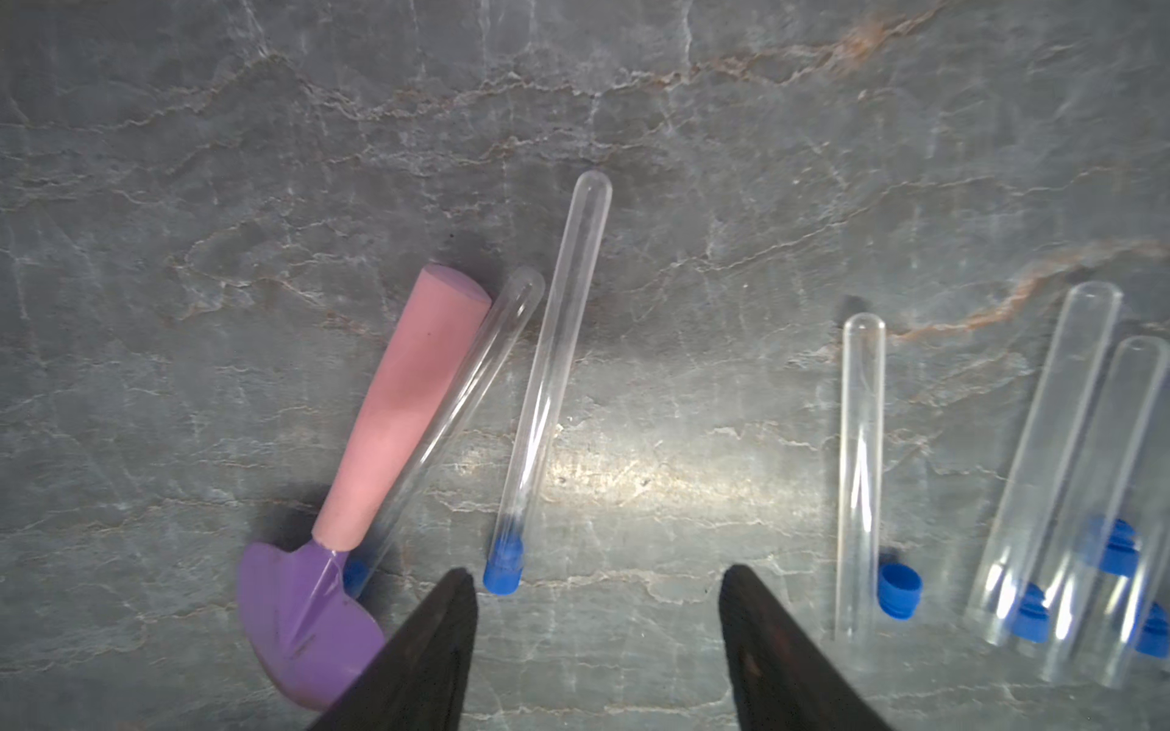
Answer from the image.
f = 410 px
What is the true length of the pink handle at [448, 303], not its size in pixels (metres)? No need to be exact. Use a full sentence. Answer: In the real world, the longest dimension of the pink handle at [448, 303] is about 0.10 m.
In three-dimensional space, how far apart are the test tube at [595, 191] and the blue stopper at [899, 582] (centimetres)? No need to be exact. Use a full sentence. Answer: The 3D distance between the test tube at [595, 191] and the blue stopper at [899, 582] comes to 20 cm.
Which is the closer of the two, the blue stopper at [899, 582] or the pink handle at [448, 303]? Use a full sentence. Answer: Between the blue stopper at [899, 582] and the pink handle at [448, 303], the one that comes first in depth is the pink handle.
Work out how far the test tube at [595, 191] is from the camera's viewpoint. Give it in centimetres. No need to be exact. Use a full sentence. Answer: The test tube at [595, 191] sits 15 cm from the camera.
